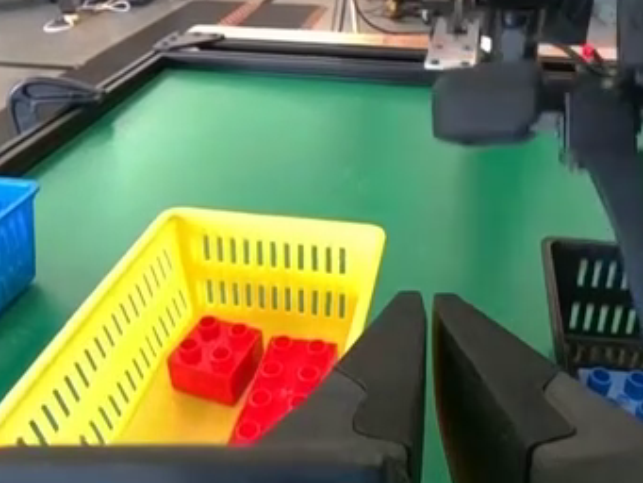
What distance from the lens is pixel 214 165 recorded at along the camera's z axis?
484mm

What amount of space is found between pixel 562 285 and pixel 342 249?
0.110 metres

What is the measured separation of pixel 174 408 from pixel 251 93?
0.390 meters

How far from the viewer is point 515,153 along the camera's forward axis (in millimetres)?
483

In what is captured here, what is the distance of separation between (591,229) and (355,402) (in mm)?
373

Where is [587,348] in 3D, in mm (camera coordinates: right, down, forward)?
(132, 53, 295)

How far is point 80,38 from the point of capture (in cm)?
343.1

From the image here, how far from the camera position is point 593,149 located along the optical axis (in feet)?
0.648

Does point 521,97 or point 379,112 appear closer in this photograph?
point 521,97

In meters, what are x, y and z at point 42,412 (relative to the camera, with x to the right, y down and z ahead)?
(-0.101, 0.062, 0.235)

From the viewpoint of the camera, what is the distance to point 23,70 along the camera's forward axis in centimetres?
307.7

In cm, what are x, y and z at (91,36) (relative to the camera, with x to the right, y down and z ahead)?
(-127.6, -114.4, 345.8)

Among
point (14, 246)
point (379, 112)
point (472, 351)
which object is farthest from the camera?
point (379, 112)

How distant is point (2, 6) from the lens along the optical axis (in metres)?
3.987

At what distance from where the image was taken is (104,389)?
269 millimetres

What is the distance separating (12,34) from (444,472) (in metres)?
3.924

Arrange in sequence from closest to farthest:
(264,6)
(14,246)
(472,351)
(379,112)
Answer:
(472,351) → (14,246) → (379,112) → (264,6)

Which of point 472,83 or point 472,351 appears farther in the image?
point 472,83

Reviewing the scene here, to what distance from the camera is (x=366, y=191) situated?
443mm

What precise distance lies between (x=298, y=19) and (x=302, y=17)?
0.92 inches

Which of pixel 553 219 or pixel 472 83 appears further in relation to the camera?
pixel 553 219

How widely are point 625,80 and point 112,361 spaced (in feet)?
0.763

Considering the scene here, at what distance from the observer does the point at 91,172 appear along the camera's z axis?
48.2 cm
